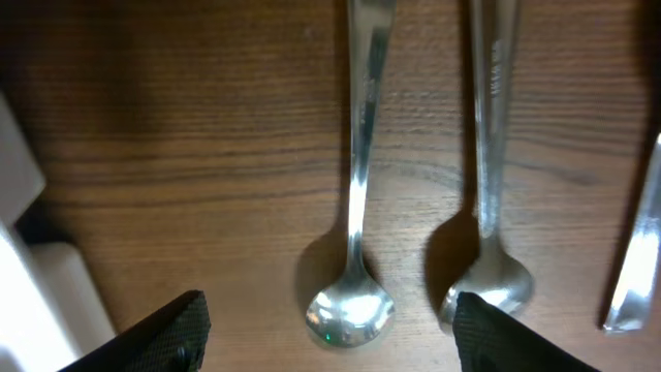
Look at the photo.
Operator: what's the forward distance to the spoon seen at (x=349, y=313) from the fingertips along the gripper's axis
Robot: 5.0 centimeters
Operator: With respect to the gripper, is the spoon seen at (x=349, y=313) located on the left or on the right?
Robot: right
